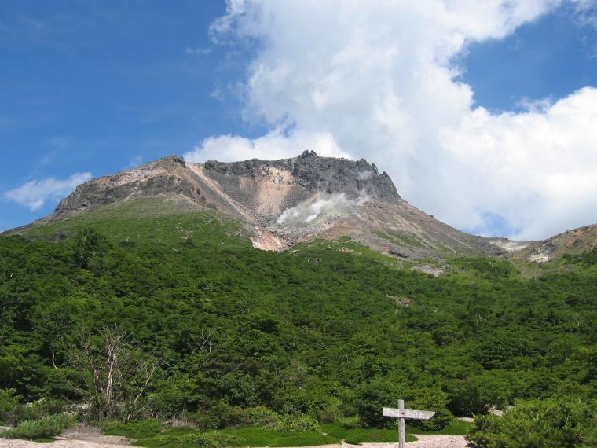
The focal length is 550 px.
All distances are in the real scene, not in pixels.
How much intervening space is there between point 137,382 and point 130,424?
9.38 meters

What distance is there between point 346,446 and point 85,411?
65.3 feet

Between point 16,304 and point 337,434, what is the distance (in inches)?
1453

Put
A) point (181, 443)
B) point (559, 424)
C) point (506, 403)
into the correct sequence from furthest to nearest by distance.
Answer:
point (506, 403) > point (181, 443) > point (559, 424)

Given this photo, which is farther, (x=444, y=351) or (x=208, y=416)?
(x=444, y=351)

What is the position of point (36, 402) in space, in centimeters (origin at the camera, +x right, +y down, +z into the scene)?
(-1960, 1338, 4149)

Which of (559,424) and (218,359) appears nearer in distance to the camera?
(559,424)

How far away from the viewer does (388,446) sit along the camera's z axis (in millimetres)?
35028

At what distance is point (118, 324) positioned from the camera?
198 feet

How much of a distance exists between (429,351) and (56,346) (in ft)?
147

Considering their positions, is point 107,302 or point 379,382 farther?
point 107,302

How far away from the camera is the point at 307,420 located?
4182cm

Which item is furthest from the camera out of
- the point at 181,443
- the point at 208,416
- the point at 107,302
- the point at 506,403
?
the point at 107,302

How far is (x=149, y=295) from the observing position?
7548 cm

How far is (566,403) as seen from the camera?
2791 cm

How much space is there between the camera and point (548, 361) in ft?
207

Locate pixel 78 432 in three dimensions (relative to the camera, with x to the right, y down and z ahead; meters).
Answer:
(-14.36, 13.60, 36.11)

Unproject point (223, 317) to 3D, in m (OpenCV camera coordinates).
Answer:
(-9.93, 12.44, 73.17)

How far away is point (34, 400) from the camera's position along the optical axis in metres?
44.0

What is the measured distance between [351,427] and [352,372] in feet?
58.5

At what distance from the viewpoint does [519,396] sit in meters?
51.6

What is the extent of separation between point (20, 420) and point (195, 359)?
2088 cm

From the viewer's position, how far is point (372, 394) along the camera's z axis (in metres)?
43.3
